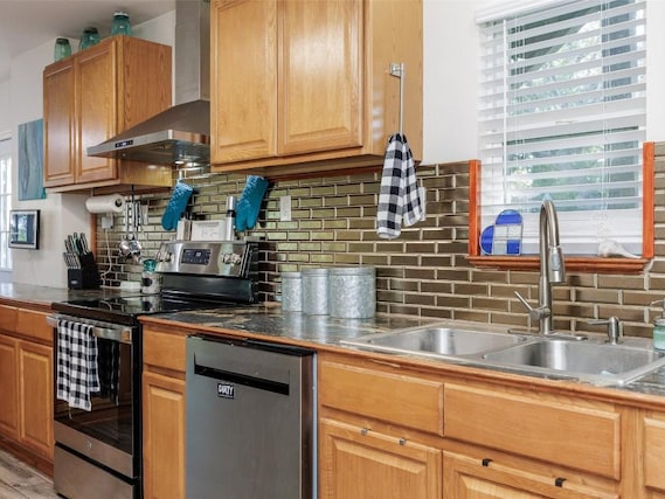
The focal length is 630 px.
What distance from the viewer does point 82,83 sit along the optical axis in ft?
12.2

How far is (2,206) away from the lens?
586 cm

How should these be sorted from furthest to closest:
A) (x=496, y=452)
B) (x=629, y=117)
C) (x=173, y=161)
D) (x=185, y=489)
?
(x=173, y=161), (x=185, y=489), (x=629, y=117), (x=496, y=452)

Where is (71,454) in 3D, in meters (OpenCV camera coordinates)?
(-1.18, 0.93, 2.90)

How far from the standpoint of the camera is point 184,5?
330 cm

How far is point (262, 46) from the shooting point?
100 inches

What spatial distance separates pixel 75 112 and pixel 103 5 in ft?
2.11

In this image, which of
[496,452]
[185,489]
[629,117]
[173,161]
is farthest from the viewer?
[173,161]

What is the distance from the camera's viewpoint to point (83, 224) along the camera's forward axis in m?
4.22

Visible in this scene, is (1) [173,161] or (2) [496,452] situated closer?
(2) [496,452]

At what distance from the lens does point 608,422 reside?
127 centimetres

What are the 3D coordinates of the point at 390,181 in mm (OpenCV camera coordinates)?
(205, -237, 2211)

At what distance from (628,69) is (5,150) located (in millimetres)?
5399

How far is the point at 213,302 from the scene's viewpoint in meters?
3.07

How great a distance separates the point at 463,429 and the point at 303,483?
593 mm

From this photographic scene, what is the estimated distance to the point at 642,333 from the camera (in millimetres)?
1862

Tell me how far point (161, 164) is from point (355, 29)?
1.70 metres

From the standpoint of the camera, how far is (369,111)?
2.20 m

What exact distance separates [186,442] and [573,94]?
1.81m

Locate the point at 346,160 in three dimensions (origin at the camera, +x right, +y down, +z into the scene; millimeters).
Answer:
(54, -340, 2423)

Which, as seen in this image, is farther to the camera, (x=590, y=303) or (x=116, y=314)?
(x=116, y=314)

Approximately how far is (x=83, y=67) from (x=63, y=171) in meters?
0.64

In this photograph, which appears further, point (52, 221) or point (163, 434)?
point (52, 221)
